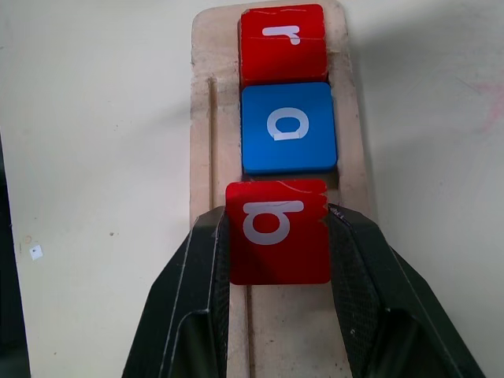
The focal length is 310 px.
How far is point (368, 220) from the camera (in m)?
0.080
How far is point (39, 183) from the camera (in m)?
0.147
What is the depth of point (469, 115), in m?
0.128
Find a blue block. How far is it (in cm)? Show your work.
Location: (287, 118)
Edges: (242, 130), (334, 126)
Span in the image = sqrt((334 - 242)^2 + (130 - 126)^2) = 92 px
Real span: about 3.4 cm
Distance from the camera = focal length * real span / span in the image = 310 * 3.4 / 92 = 11.5 cm
